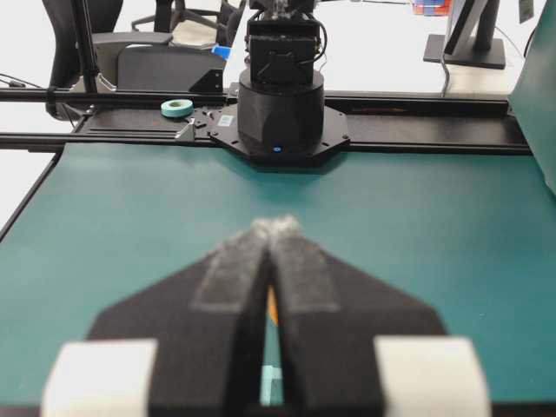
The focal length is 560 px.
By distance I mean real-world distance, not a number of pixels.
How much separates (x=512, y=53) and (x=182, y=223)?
800 mm

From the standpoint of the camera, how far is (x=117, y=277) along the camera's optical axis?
586mm

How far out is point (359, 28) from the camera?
4.070 ft

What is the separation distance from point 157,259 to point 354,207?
0.825 ft

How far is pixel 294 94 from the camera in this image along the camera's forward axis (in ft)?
2.20

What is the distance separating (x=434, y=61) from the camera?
3.502ft

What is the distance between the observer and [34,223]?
66.2 centimetres

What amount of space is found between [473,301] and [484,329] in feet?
0.13

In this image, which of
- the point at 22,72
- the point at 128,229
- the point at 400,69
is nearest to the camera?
the point at 128,229

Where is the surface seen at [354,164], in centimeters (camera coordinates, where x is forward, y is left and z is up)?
(79.9, -11.2, 7.4)

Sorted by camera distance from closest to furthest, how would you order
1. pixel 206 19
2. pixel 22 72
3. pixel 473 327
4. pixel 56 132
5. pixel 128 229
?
pixel 473 327, pixel 128 229, pixel 56 132, pixel 22 72, pixel 206 19

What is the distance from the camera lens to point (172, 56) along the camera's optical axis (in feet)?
4.75

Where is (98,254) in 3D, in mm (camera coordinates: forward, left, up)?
(619, 193, -41)

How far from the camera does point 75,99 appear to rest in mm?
924

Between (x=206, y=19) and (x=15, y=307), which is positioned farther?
(x=206, y=19)

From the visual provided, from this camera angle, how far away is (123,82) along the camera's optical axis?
140.0 centimetres

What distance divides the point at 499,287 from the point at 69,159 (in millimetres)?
583

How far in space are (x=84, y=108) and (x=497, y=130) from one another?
2.175ft

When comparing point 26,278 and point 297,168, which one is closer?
point 26,278

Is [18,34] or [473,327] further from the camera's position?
[18,34]

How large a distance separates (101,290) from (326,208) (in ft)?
0.94

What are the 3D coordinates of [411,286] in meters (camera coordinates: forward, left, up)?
(0.578, -0.140, -0.071)

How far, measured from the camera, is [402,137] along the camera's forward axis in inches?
33.41
